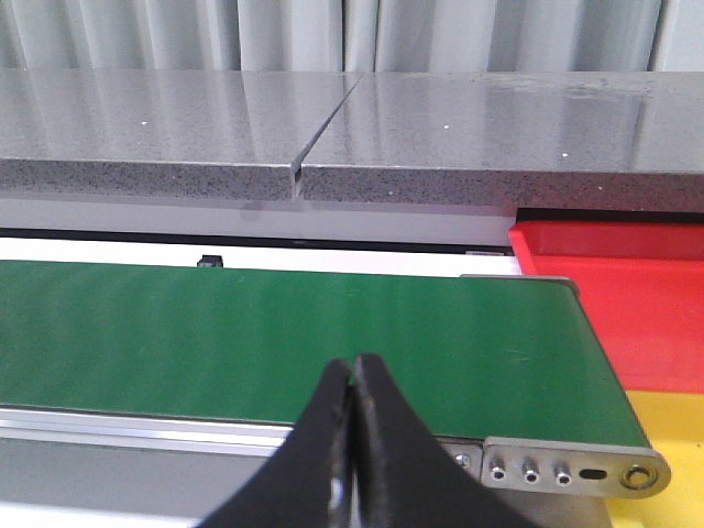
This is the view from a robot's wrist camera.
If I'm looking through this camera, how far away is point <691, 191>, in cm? 49 centimetres
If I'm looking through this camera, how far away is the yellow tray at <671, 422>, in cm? 33 centimetres
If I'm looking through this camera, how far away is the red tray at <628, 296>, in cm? 49 centimetres
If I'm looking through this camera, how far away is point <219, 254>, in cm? 57 centimetres
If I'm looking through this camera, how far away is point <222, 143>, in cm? 61 centimetres
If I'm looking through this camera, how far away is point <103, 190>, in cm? 57 centimetres
